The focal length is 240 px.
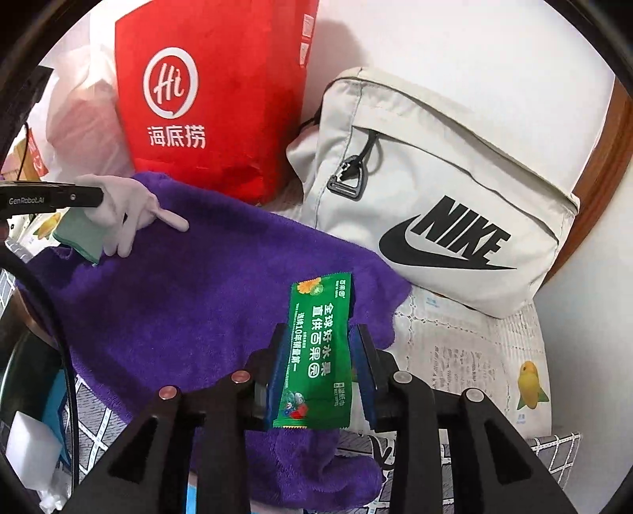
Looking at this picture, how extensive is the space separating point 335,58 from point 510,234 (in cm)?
28.7

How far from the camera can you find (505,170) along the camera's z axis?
0.542 feet

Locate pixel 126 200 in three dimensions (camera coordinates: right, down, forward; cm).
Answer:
(-20.5, -7.2, 18.9)

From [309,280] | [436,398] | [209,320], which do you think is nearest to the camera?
[436,398]

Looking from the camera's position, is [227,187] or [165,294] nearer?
[165,294]

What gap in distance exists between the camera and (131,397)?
4.86 inches

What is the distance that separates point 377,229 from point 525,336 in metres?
0.247

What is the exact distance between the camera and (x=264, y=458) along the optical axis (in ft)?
0.371

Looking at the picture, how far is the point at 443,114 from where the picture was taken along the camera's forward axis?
0.158 meters

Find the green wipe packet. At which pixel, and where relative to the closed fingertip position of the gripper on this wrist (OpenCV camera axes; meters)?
[317,356], offset (-0.004, 0.022, 0.026)

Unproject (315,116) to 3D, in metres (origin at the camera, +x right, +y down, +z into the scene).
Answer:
(-0.006, -0.184, 0.254)

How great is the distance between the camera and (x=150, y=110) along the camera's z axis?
183 millimetres

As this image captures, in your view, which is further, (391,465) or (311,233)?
(311,233)

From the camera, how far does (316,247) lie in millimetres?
220

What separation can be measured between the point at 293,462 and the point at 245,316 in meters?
0.119

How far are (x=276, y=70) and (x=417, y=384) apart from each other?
0.817ft

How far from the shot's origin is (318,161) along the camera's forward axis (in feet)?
0.724

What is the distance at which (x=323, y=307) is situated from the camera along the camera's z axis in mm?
184
